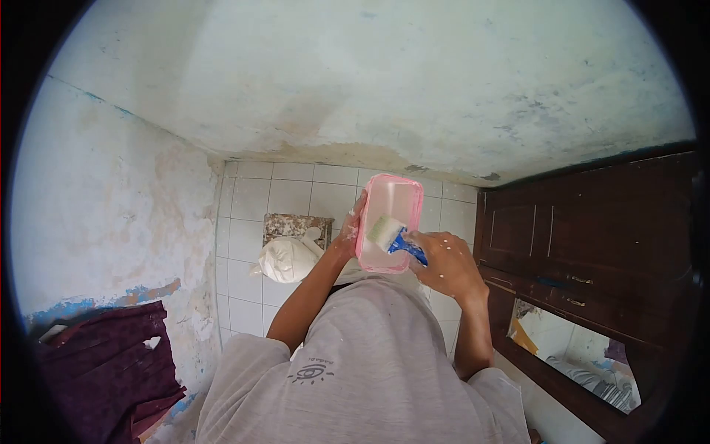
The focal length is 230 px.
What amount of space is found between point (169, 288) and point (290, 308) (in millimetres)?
1092

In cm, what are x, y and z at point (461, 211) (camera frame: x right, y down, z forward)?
(73.2, -14.0, 154.1)

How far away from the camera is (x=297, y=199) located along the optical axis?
148.7cm

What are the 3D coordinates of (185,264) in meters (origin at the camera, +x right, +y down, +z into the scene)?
(-1.099, 0.214, 1.110)

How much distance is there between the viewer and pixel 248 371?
0.257 m

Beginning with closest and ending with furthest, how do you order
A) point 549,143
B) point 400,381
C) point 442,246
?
point 400,381, point 442,246, point 549,143

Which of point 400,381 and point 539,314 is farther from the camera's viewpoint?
point 539,314

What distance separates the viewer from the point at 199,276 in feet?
4.150

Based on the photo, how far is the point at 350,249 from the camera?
0.486 metres

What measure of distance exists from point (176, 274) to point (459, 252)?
4.690ft

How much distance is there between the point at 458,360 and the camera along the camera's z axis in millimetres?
367

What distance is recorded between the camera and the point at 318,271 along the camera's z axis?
464mm

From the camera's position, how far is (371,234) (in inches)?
17.81

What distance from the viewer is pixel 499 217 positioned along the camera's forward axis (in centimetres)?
126.2

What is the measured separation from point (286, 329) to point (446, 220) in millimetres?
1406

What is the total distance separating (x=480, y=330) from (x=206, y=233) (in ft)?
5.339

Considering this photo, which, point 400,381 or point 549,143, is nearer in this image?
point 400,381

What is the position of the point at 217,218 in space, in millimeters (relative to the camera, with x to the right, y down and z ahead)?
(-1061, -90, 1448)

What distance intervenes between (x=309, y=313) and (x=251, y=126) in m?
0.835

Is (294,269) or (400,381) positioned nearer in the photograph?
(400,381)

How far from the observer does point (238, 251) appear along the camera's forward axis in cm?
146.3

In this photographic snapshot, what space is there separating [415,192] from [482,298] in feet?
0.813

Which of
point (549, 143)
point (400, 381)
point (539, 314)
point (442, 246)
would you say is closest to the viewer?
point (400, 381)
